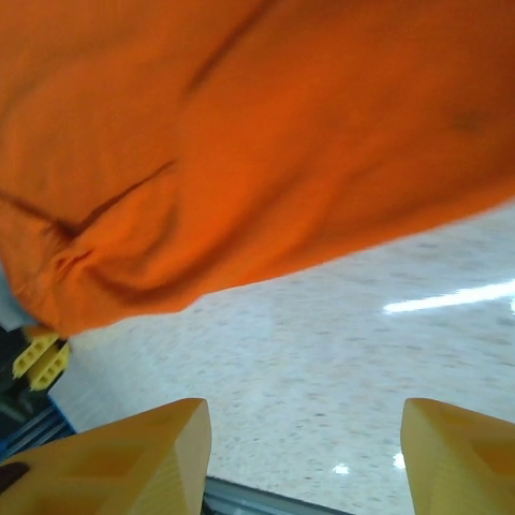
How much approach distance remains between the fingertips and the cloth at (160, 155)? Tell me briefly.

About 16.9 centimeters along the axis.

Tell me how to nudge the arm so it's aiming right at the cloth at (160, 155). Answer in a sentence.

It needs 8.0 centimeters left and 2.2 centimeters up.

